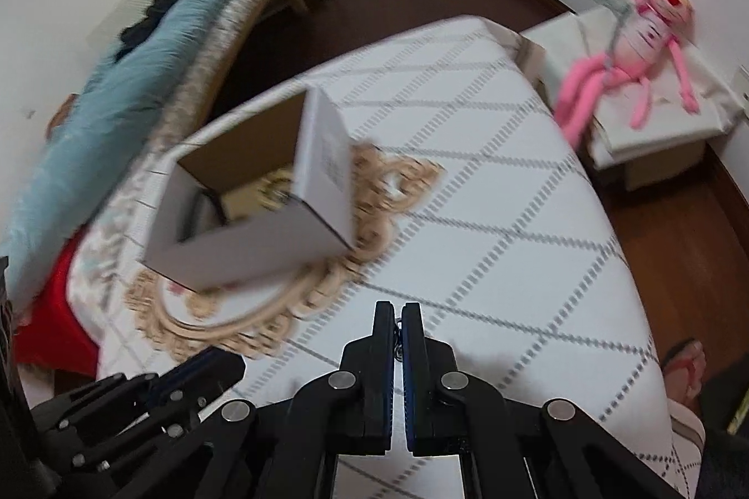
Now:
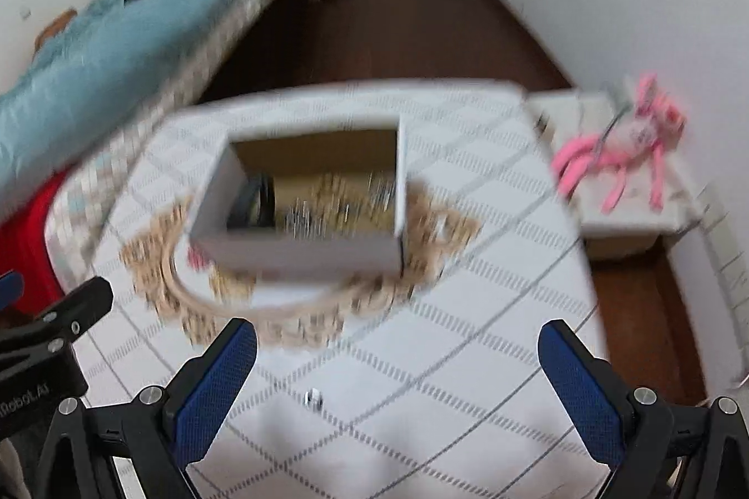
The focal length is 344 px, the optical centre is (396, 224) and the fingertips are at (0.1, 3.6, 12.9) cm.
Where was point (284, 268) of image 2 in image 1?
[243, 273]
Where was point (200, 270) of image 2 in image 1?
[180, 296]
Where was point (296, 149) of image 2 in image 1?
[234, 152]
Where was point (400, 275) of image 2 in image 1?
[347, 251]
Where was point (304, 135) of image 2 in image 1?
[226, 132]
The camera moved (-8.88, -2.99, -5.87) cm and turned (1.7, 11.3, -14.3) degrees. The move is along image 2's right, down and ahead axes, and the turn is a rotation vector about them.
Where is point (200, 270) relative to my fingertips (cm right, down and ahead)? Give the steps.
In image 1: (180, 296)
Lens distortion: too large to triangulate
Estimated depth ≈ 30.2 cm
Right of the camera ≈ -19.6 cm
Down from the camera ≈ 4.7 cm
From the fingertips = (right, down, depth) - fingertips = (-19.6, 4.7, 30.2) - (0.1, 3.6, 12.9) = (-19.7, 1.1, 17.3) cm
Between the fingers? no
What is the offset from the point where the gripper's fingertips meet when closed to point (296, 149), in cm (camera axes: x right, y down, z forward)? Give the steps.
In image 1: (234, 152)
Lens distortion: too large to triangulate
Estimated depth ≈ 32.2 cm
Right of the camera ≈ -9.8 cm
Down from the camera ≈ -7.3 cm
From the fingertips = (right, down, depth) - fingertips = (-9.8, -7.3, 32.2) - (0.1, 3.6, 12.9) = (-9.9, -10.9, 19.3) cm
Between the fingers? no
